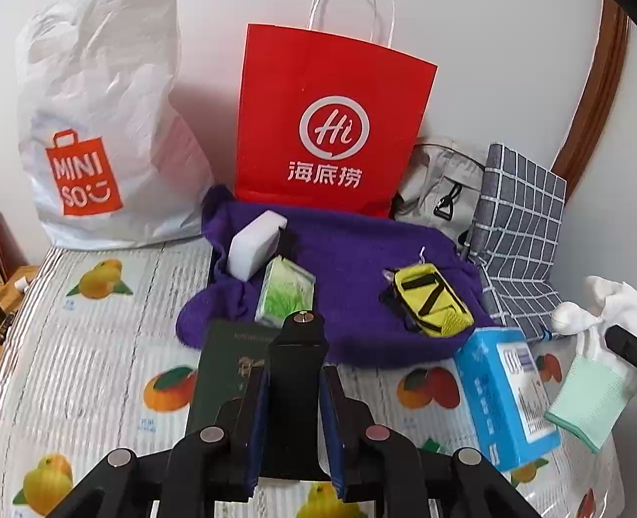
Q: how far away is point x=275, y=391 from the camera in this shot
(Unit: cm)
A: 10.9 centimeters
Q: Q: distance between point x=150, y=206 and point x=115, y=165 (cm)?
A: 6.8 centimeters
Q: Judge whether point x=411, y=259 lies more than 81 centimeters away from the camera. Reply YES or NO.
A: NO
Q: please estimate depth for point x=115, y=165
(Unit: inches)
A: 9.3 inches
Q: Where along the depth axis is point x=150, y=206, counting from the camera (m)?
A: 0.295 meters
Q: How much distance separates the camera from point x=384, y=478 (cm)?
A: 5.7 centimeters
